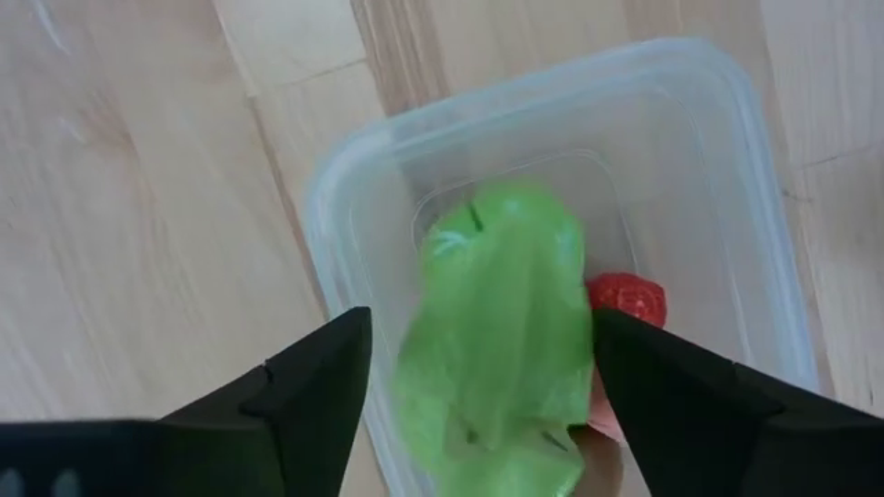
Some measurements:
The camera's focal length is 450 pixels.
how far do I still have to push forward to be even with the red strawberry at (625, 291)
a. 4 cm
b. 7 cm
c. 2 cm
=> a.
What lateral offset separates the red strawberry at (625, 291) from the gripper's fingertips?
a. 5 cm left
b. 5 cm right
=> b.
